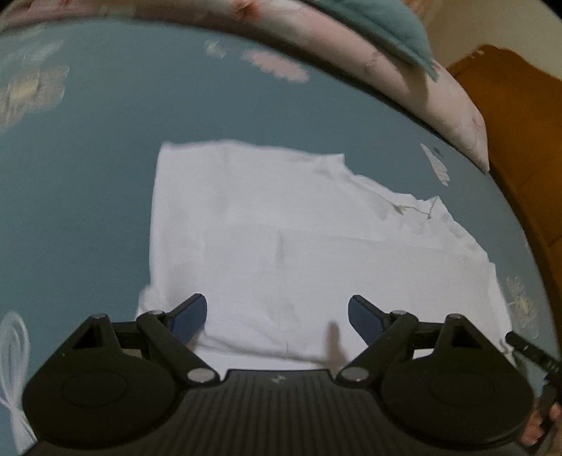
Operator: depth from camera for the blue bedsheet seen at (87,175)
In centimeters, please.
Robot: 16.8 cm
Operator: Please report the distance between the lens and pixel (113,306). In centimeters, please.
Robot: 13.1 cm
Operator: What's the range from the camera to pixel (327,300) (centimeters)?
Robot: 18.4 cm
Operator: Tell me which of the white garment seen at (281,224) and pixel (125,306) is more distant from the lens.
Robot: the white garment seen at (281,224)
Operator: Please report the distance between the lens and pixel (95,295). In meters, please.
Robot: 0.128 m
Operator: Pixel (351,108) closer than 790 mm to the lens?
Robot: yes
